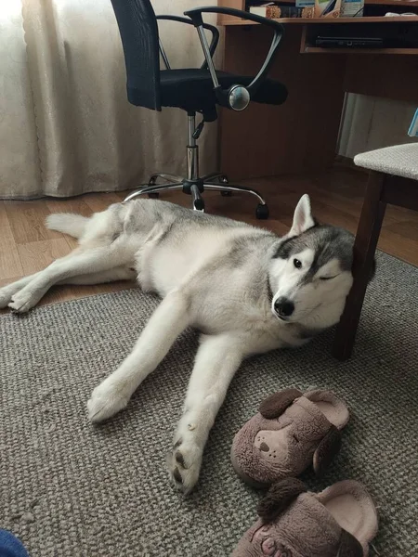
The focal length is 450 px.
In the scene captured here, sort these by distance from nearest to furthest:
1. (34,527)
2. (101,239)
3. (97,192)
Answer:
(34,527), (101,239), (97,192)

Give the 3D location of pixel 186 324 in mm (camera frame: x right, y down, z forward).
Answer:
(-76, 153, 1477)

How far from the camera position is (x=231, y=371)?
136 centimetres

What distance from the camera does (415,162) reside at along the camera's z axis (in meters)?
1.22

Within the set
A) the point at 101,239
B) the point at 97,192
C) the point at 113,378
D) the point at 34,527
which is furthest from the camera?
the point at 97,192

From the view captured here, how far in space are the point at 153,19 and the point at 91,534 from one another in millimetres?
2100

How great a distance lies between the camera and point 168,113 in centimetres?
321

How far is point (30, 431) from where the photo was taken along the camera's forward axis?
119 cm

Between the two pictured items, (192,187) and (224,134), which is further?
(224,134)

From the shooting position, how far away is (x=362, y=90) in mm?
3674

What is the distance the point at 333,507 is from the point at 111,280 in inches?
53.2

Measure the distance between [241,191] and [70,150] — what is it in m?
1.18

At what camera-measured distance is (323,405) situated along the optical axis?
1275 mm

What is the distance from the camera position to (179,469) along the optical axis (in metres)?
1.05

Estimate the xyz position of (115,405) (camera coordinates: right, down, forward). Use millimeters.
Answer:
(-257, 349, 1225)

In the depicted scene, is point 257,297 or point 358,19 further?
point 358,19

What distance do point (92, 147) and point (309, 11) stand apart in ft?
5.48

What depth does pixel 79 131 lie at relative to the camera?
119 inches

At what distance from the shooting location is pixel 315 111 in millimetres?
3797

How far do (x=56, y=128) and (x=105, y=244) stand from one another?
1.31m

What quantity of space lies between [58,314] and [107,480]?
0.83 m

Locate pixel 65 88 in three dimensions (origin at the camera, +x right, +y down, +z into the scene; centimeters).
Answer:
(-92, -122, 287)

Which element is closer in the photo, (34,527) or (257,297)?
(34,527)
